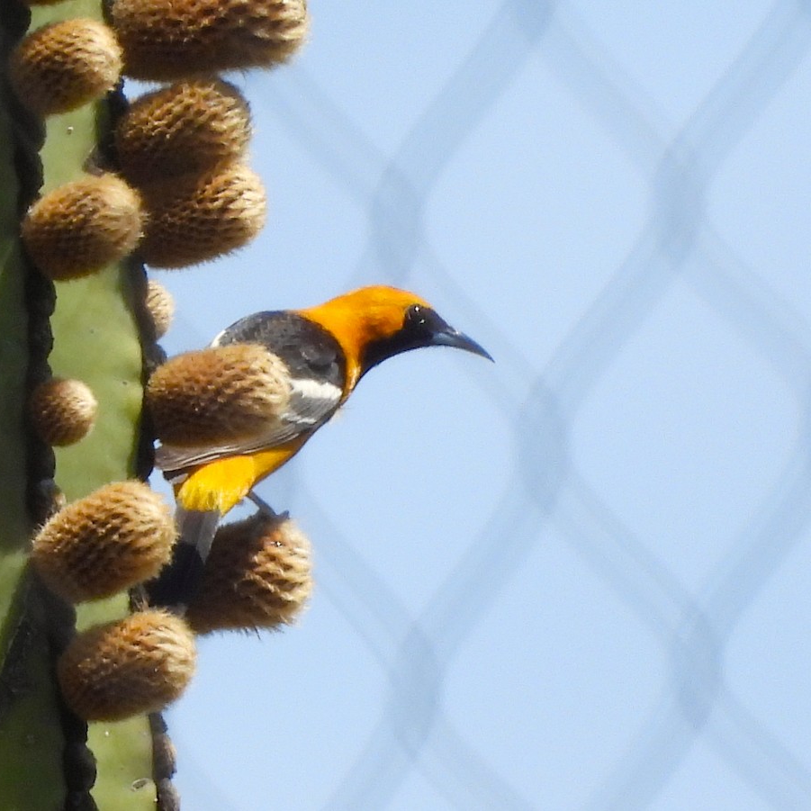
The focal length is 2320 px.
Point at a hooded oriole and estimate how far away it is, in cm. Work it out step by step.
Pixel: (313, 403)
Endpoints: (151, 594), (397, 290)
Apparent size = √((397 − 151)² + (594 − 290)²) = 391 px
True size ≈ 12.2 cm
Depth = focal length × true size / apparent size = 2320 × 12.2 / 391 = 72.4 cm
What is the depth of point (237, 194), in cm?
45.2
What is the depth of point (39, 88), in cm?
43.0
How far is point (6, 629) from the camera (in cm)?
42.6
